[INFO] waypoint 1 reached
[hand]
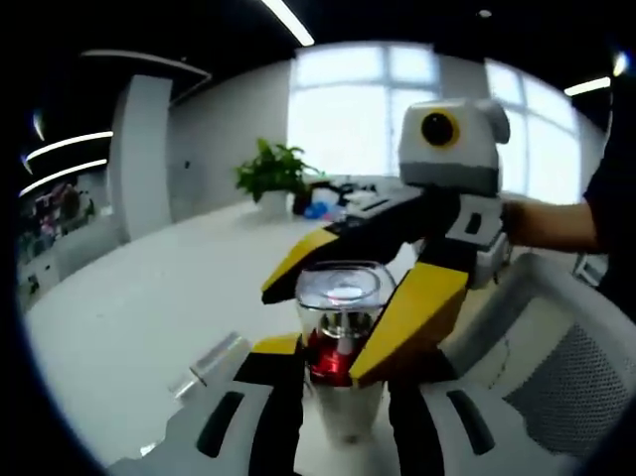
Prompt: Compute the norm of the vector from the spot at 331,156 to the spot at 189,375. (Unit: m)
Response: around 2.19 m

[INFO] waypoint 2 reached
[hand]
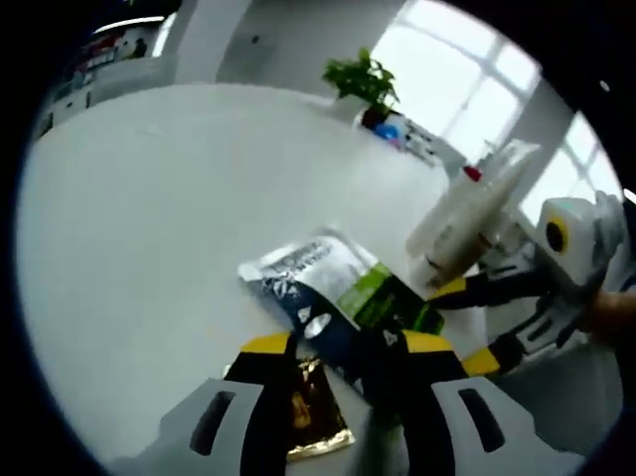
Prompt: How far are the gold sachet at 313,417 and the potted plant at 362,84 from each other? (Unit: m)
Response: around 1.01 m

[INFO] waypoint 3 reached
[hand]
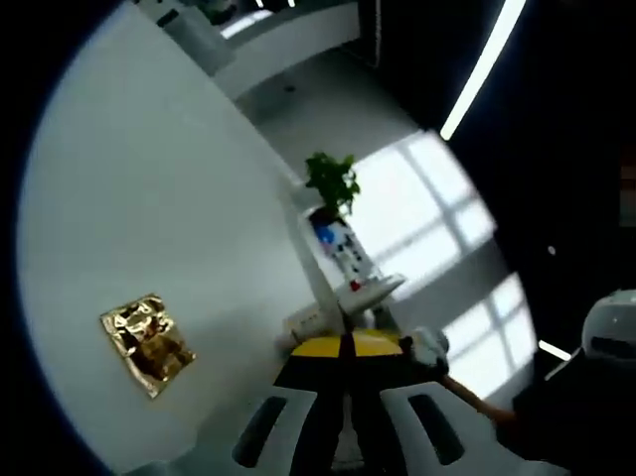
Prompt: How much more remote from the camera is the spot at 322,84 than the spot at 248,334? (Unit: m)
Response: around 2.21 m

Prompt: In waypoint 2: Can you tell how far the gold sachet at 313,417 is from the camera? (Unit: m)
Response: around 0.09 m

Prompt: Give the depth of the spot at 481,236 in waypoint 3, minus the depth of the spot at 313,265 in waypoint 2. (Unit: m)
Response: 1.99 m

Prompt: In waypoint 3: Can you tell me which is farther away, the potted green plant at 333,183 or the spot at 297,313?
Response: the potted green plant at 333,183

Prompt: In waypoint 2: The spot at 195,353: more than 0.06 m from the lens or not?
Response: yes

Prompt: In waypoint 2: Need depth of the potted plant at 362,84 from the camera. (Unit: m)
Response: around 0.71 m

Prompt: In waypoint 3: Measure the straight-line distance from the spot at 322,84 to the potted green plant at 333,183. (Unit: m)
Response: around 2.46 m

